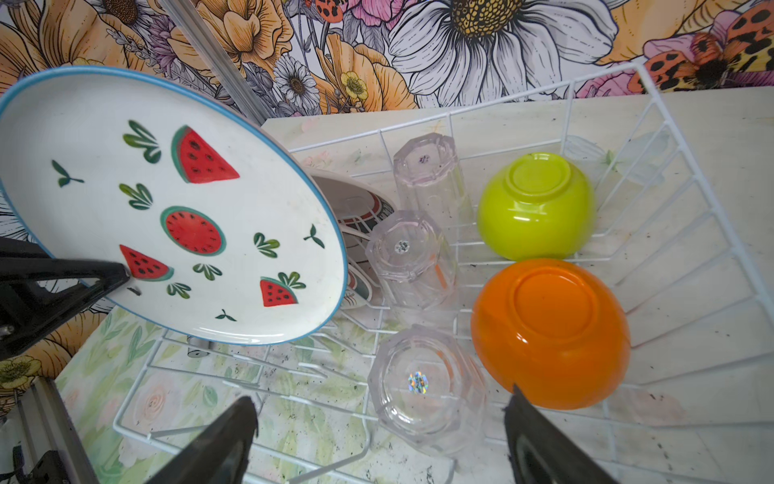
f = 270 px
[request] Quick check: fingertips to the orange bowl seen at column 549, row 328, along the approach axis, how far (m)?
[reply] 0.086 metres
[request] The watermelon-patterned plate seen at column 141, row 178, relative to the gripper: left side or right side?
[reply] left
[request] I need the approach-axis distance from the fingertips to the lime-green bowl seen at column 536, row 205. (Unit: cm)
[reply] 17.1 centimetres
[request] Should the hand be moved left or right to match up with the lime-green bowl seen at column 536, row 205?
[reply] right
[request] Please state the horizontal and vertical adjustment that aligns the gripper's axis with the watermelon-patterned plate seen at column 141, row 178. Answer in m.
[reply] 0.141 metres left; 0.053 metres up
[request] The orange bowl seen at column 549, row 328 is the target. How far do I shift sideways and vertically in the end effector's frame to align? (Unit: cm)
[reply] 12.2 centimetres right; 4.1 centimetres down
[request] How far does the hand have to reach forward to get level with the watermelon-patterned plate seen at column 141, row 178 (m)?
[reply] 0.106 metres
